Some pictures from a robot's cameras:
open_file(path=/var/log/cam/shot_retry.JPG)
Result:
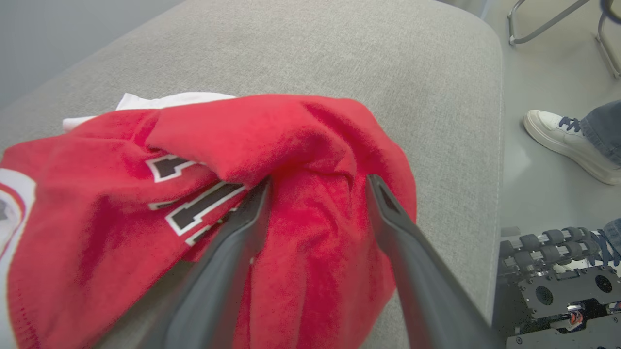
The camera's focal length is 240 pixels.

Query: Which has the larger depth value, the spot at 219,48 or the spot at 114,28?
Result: It's the spot at 114,28.
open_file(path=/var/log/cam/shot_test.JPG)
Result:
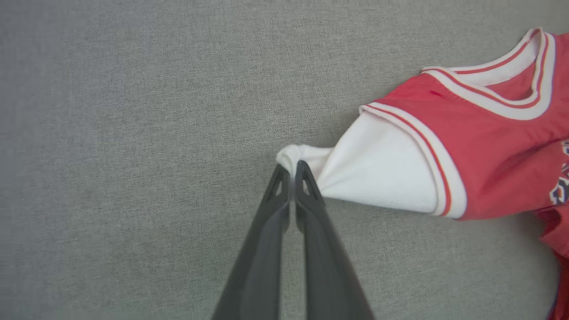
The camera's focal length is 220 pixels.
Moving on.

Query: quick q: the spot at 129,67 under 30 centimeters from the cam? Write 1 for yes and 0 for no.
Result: 1
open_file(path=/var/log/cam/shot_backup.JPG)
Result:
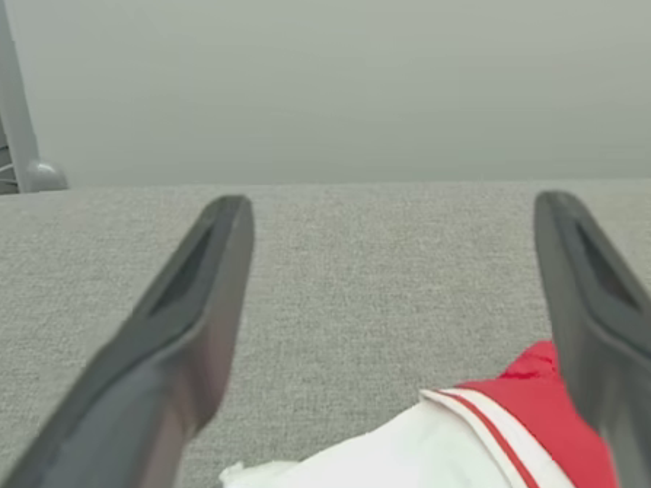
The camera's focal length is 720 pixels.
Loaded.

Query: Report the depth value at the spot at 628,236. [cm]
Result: 38.4 centimeters from the camera.
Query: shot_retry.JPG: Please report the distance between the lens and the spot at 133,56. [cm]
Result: The spot at 133,56 sits about 26.5 centimeters away.
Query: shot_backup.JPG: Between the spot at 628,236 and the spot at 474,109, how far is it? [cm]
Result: approx 27.2 centimeters
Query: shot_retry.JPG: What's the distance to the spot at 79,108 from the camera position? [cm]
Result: Maybe 21.1 centimeters.
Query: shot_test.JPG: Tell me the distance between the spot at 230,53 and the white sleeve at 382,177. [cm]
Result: Just about 14.3 centimeters.
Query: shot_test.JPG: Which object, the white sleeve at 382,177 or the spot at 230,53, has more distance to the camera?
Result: The more distant is the spot at 230,53.
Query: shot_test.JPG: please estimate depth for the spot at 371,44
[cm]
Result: Maybe 18.4 centimeters.
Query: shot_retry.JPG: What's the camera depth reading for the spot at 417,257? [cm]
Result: 6.9 centimeters or so.
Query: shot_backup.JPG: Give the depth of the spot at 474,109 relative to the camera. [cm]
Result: It's about 62.7 centimeters away.
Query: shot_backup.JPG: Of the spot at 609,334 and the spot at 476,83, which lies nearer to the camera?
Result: The spot at 609,334 is closer.
